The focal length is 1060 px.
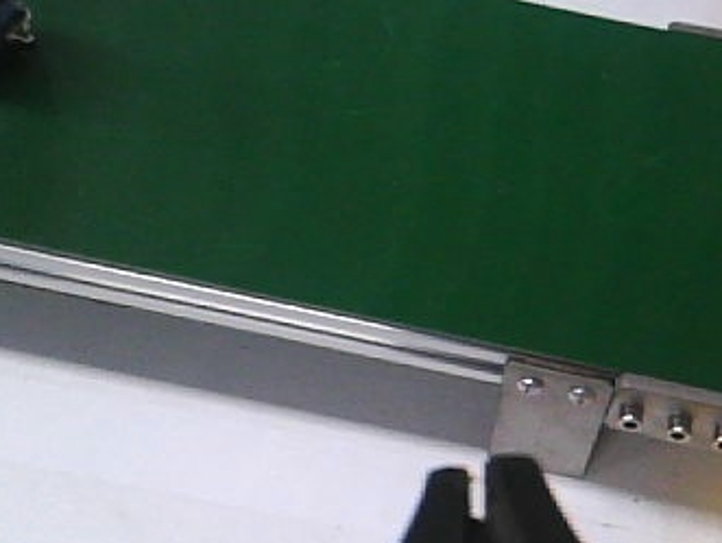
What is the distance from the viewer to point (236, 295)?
1.081 feet

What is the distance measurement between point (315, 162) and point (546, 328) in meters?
0.096

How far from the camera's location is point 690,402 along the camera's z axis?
0.303 m

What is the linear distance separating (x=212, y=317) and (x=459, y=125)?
0.105m

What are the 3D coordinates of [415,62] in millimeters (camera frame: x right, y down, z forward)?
(19, -75, 380)

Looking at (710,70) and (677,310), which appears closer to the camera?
(677,310)

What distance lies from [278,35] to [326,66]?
0.023 m

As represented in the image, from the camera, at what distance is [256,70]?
37.9 cm

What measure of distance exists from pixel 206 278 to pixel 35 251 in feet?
0.173

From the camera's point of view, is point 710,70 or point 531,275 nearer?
point 531,275

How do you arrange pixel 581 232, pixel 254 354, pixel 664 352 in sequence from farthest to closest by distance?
pixel 254 354 > pixel 581 232 > pixel 664 352

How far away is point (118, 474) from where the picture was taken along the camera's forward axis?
376 millimetres

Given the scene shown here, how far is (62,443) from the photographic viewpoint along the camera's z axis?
383 mm

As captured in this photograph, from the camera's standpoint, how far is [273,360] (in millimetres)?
397

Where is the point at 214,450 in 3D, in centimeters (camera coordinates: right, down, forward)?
(-5.0, 6.2, 37.9)

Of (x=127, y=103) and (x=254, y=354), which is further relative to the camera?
(x=254, y=354)

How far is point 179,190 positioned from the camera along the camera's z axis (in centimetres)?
35.1

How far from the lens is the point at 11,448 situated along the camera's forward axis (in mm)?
383

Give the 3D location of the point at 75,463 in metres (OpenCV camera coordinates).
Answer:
(-0.096, 0.065, 0.379)

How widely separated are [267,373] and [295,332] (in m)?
0.067

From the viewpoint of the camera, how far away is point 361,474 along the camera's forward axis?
1.217ft

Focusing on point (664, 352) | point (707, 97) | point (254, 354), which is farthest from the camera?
point (254, 354)

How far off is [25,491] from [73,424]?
1.06 inches
